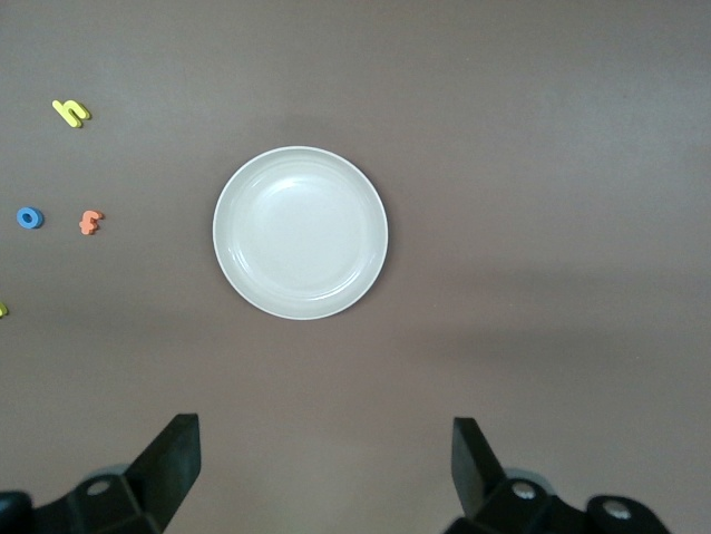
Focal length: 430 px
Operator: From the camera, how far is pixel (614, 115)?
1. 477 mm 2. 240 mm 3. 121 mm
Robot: 1
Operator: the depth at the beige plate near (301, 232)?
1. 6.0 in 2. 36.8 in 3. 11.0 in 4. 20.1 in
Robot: 4
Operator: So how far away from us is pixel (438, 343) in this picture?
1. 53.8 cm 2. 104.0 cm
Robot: 1
